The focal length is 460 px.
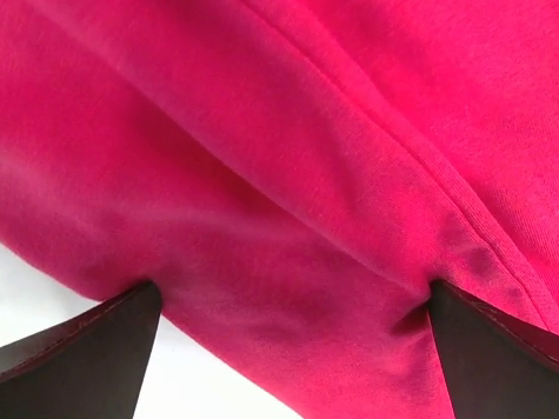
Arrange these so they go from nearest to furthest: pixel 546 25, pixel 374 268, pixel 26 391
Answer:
pixel 26 391 < pixel 546 25 < pixel 374 268

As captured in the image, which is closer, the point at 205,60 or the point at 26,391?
the point at 26,391

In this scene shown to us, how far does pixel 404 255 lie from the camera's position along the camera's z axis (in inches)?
5.43

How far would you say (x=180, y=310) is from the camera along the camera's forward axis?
0.15m

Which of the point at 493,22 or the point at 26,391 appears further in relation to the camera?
the point at 493,22

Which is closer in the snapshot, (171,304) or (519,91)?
(519,91)

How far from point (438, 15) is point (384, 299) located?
8.3 cm

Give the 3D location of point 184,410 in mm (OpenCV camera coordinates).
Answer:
(-39, 83, 186)

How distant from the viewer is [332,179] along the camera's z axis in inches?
5.09

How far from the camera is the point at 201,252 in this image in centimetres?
14.2

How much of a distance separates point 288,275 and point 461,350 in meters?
0.06

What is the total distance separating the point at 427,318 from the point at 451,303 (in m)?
0.03

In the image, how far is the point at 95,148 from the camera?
0.431 ft

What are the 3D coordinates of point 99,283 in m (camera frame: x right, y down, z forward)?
(-0.057, 0.023, 0.147)

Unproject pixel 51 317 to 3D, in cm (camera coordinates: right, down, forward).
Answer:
(-7.6, 3.6, 15.3)

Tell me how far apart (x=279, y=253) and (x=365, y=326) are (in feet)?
0.13

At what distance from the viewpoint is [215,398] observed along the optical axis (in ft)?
0.59

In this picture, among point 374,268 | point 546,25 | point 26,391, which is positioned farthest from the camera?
point 374,268

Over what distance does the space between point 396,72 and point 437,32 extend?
0.044ft

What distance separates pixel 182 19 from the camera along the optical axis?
116 mm

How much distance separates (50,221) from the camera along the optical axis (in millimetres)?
138

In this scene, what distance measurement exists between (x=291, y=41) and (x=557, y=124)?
7.6 centimetres

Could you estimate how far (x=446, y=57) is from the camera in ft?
0.39
